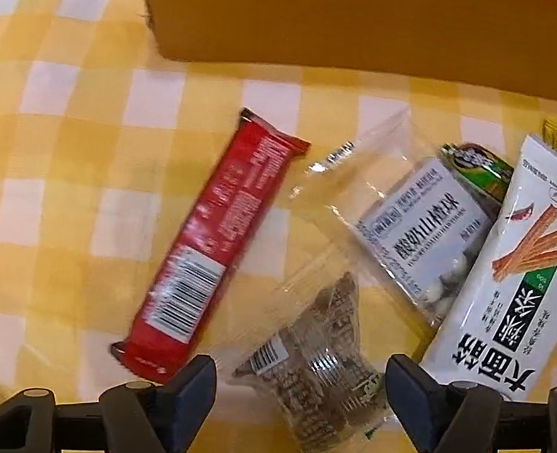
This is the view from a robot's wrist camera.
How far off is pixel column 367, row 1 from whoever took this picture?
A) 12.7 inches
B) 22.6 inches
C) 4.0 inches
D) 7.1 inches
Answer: D
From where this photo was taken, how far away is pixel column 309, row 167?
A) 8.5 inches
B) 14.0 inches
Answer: A
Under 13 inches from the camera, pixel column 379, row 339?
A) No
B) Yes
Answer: B
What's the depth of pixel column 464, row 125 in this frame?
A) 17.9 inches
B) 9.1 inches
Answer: B
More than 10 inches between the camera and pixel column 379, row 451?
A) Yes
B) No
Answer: B
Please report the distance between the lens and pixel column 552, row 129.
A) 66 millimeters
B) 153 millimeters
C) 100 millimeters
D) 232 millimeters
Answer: D
